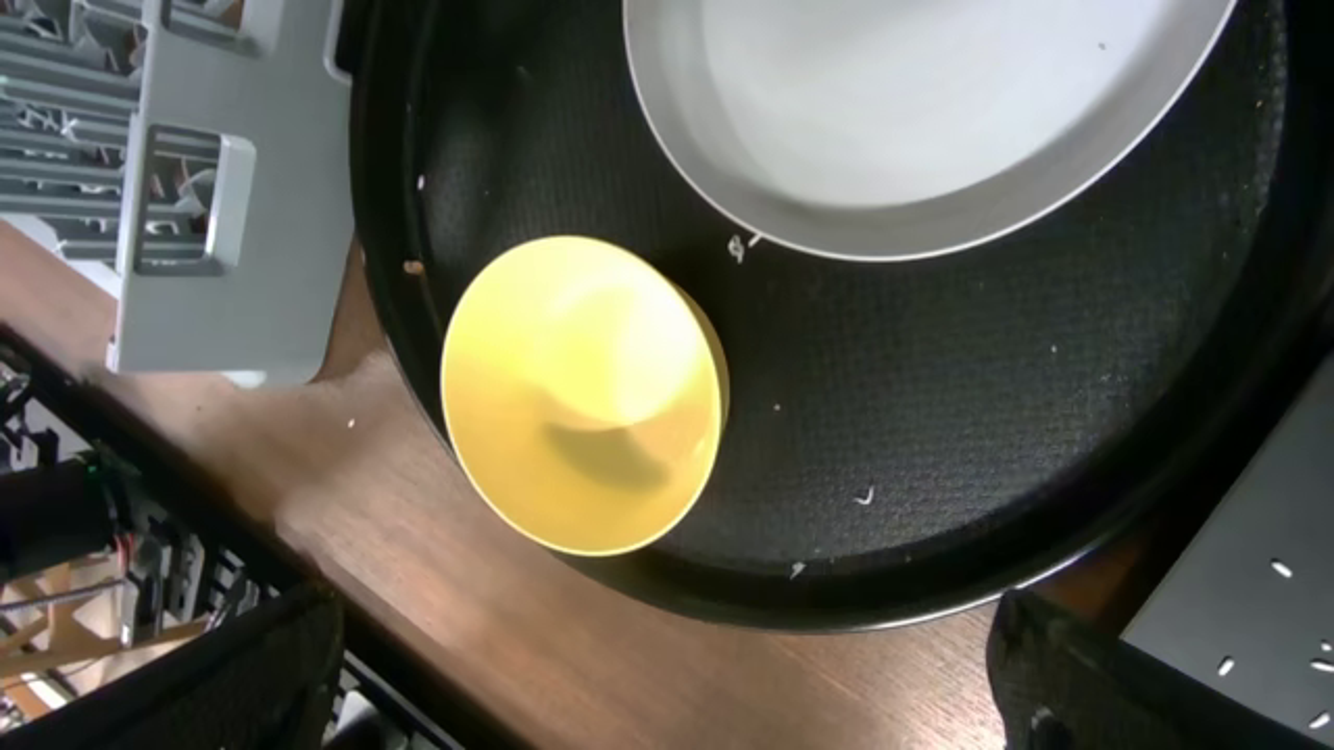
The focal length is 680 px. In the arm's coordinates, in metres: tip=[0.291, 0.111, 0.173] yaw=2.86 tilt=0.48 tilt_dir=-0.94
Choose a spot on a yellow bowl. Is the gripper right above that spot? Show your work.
Yellow bowl: at (580, 363)
Where the gripper would land: (843, 403)
Gap right in the picture ≈ -0.113 m
Gap up in the picture ≈ 0.009 m
Picture right, in the arm's axes = (cos(yaw), sin(yaw)) = (cos(2.86), sin(2.86)) = (-0.961, 0.278)
Picture up, in the arm's axes = (-sin(yaw), cos(yaw)) = (-0.278, -0.961)
Move = gap right × picture right + gap up × picture up = -0.113 × (-0.961, 0.278) + 0.009 × (-0.278, -0.961) = (0.106, -0.040) m
Target = tip + move = (0.291, 0.111) + (0.106, -0.040) = (0.397, 0.071) m
Distance to move = √(0.106² + (-0.040)²) = 0.113 m
Lined up (within 0.02 m)? 0.113 ≥ 0.02, so no
